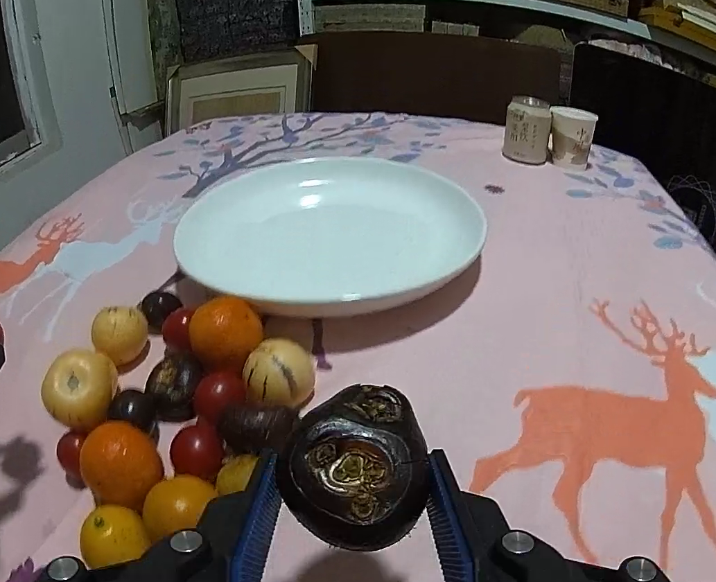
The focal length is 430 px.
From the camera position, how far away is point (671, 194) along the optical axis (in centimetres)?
111.2

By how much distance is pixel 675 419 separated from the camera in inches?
8.11

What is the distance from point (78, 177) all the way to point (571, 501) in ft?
5.585

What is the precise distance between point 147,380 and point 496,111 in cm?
137.5

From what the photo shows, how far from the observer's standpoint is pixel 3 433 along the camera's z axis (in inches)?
8.13

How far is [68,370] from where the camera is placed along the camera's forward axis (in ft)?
0.610

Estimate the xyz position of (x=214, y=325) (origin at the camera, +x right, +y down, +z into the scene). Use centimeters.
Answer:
(-8.2, 1.8, 23.5)

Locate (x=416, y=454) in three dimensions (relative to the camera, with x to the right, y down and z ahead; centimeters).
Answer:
(1.6, 4.4, 10.9)

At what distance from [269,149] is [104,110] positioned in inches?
48.37

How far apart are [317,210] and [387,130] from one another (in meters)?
0.318

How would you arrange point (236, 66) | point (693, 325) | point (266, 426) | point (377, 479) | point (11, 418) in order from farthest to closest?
point (236, 66) > point (693, 325) > point (11, 418) > point (266, 426) > point (377, 479)

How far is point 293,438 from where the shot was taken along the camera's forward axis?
109 mm

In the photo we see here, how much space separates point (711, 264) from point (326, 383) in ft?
1.358

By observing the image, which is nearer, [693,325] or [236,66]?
[693,325]

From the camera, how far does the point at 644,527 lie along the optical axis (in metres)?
0.155

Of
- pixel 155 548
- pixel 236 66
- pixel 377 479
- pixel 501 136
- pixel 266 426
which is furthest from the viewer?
pixel 236 66

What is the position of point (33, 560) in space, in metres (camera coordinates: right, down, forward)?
(-0.171, 0.131, 0.139)

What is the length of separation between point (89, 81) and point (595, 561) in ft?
5.923

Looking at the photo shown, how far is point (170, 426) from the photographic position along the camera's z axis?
219 millimetres

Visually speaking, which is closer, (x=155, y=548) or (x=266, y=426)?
(x=155, y=548)

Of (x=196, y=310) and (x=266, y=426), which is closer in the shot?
(x=266, y=426)

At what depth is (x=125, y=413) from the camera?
0.194 meters

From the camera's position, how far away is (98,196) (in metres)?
0.504
